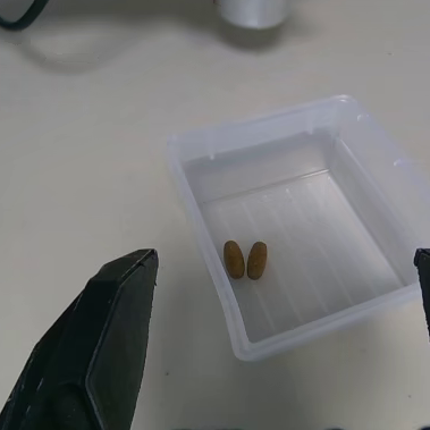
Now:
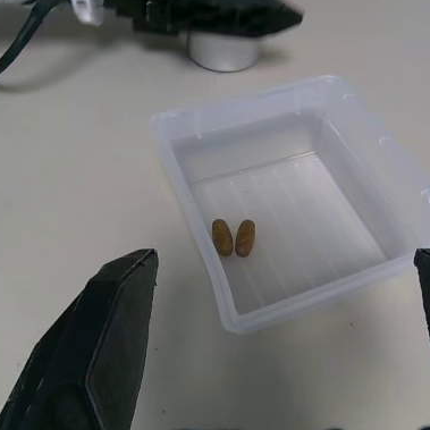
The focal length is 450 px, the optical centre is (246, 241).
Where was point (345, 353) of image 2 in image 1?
[358, 381]
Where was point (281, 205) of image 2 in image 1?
[294, 226]
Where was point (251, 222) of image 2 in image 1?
[263, 244]
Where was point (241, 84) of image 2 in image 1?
[253, 100]
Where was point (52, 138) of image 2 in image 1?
[65, 155]
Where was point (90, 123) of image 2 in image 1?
[102, 139]
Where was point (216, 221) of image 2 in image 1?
[227, 243]
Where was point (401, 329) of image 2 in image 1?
[415, 356]
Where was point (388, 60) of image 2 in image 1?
[402, 76]
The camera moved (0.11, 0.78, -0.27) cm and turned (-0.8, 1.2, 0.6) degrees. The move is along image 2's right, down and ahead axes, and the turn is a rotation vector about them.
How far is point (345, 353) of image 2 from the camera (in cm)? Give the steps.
Match in image 1: (358, 381)
Lens distortion: small
Without the rotation = (358, 381) rotated by (0.8, -1.2, -0.6) degrees = (349, 372)
Parallax in y = 372 - 353 = 19 px
Pixels from centre = 372 - 241 = 131 px
Depth = (focal length * move down - pixels from centre * move ahead) / parallax = (450 * 0.78 - 131 * (-0.27)) / 19 = (351 - (-35.37)) / 19 = 386.37 / 19 = 20.3 cm
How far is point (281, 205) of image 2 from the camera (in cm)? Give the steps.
Match in image 1: (294, 226)
Lens distortion: small
Without the rotation = (294, 226) rotated by (0.8, -1.2, -0.6) degrees = (284, 219)
Parallax in y = 219 - 205 = 14 px
Pixels from centre = 219 - 241 = -22 px
Depth = (focal length * move down - pixels from centre * move ahead) / parallax = (450 * 0.78 - (-22) * (-0.27)) / 14 = (351 - 5.94) / 14 = 345.06 / 14 = 24.6 cm
